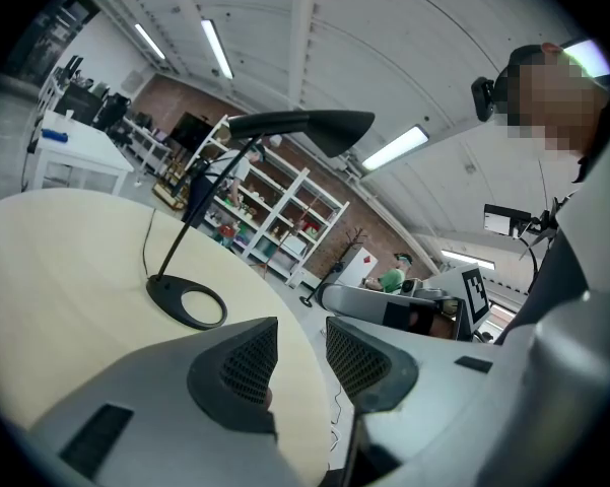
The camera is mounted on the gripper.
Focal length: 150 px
Looking through the camera, the point at <175, 238> is about 0.46 meters away.
From the lens, the point at <206, 292> is about 0.37 meters away.
Of the pair the point at <196, 163> and the point at <401, 175>, the one farther out is the point at <401, 175>.
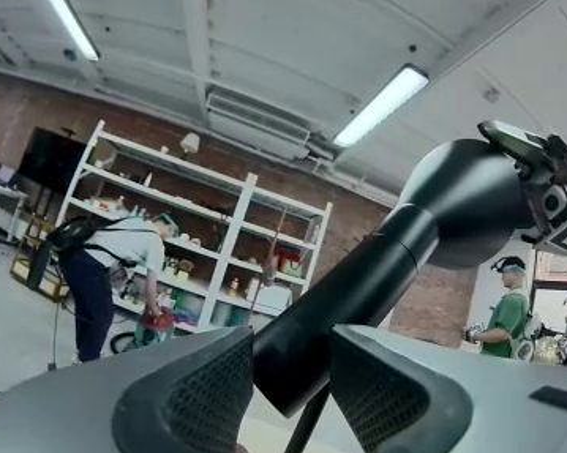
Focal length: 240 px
Looking through the camera, the point at <242, 158> is about 3.21 meters away.
From the lens, the point at <259, 157> is about 3.27 meters away.
Of the pair the point at <82, 243> and the point at <378, 73>, the one farther out is the point at <378, 73>.
